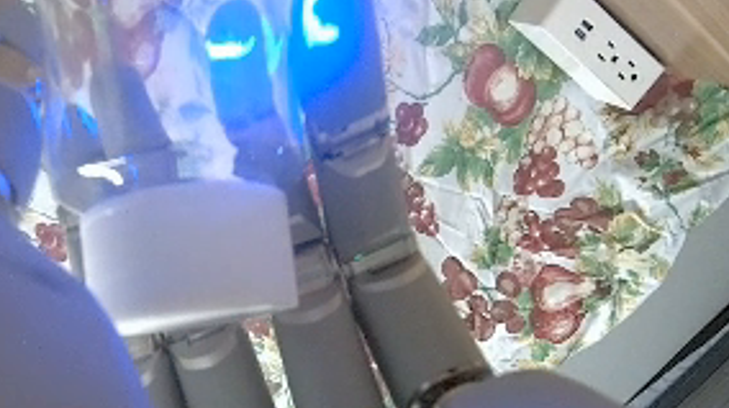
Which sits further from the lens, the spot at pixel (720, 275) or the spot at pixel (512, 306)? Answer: spot at pixel (720, 275)
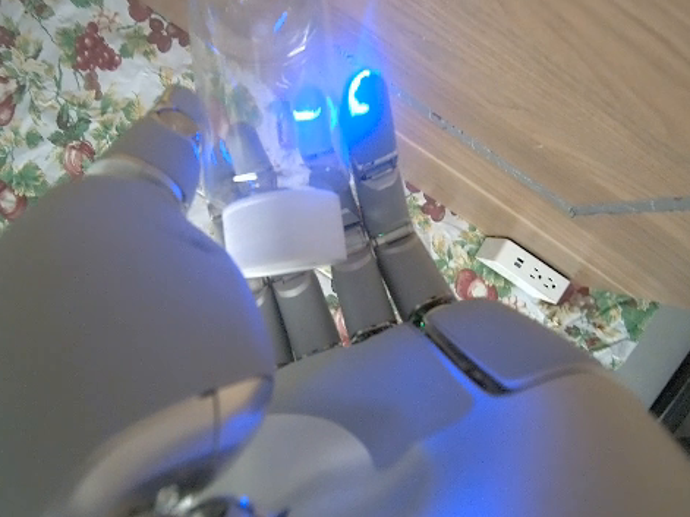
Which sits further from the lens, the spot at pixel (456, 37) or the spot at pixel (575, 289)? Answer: spot at pixel (575, 289)
